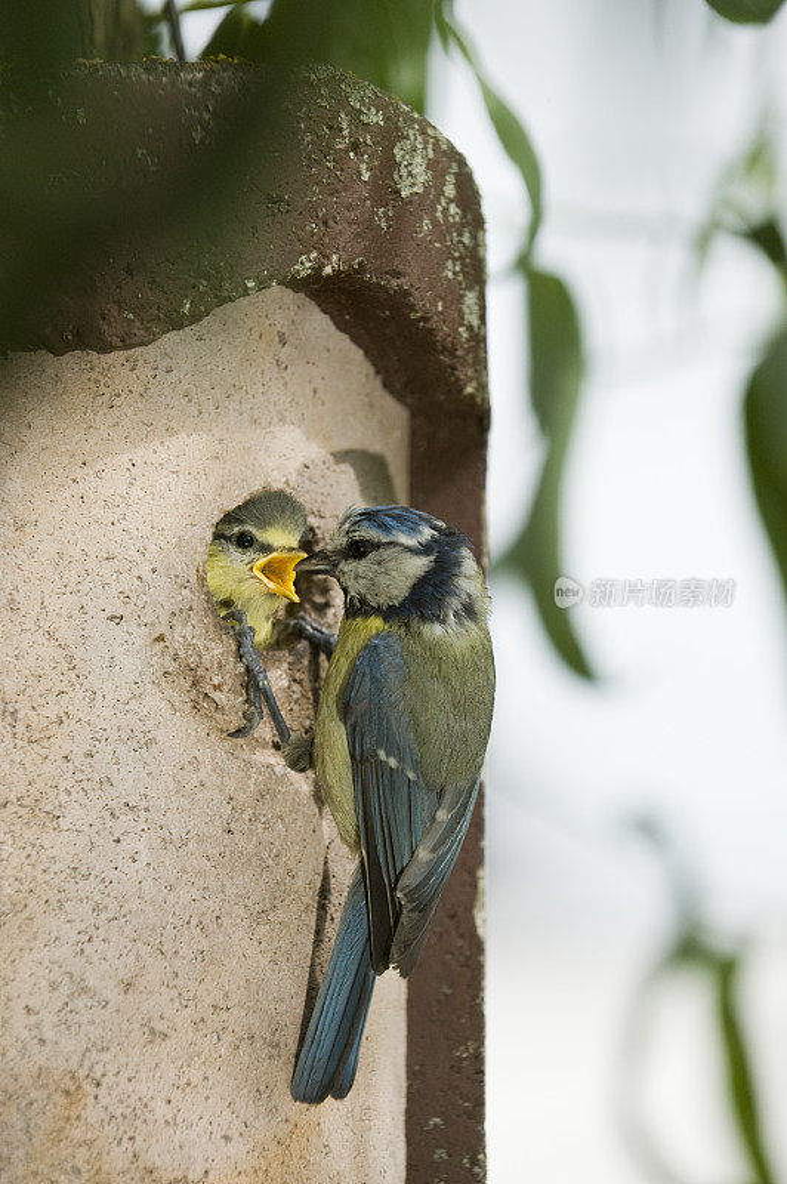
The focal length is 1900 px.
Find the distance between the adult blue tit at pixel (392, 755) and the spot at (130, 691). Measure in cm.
Roughly 5.1 cm.
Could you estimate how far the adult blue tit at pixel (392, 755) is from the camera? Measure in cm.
Roughly 34.2 cm.
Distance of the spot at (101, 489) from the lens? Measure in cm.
Roughly 32.1 cm.
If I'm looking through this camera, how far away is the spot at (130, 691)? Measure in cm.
Roughly 32.1 cm.
